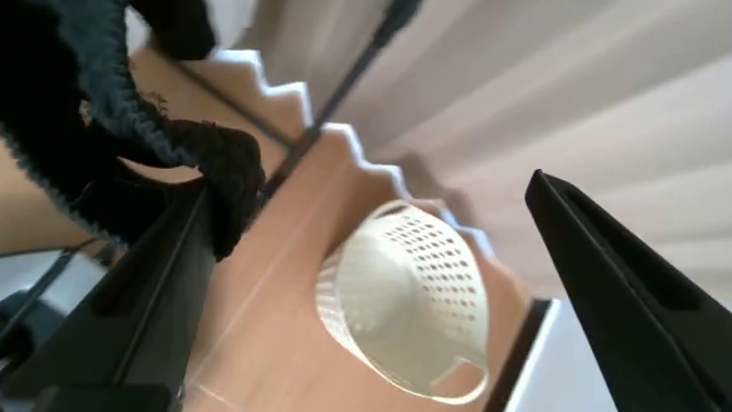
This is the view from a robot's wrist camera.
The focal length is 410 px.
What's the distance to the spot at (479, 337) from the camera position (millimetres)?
The spot at (479, 337) sits 1030 mm from the camera.

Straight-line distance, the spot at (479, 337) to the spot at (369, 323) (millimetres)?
The spot at (369, 323) lies at a distance from the spot at (479, 337) of about 331 mm.

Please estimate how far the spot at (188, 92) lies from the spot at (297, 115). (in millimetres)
The vector from the spot at (188, 92) to the spot at (297, 115) has a length of 337 mm.

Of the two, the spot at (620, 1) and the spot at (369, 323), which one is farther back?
In this photo, of the spot at (620, 1) and the spot at (369, 323), the more distant one is the spot at (369, 323).

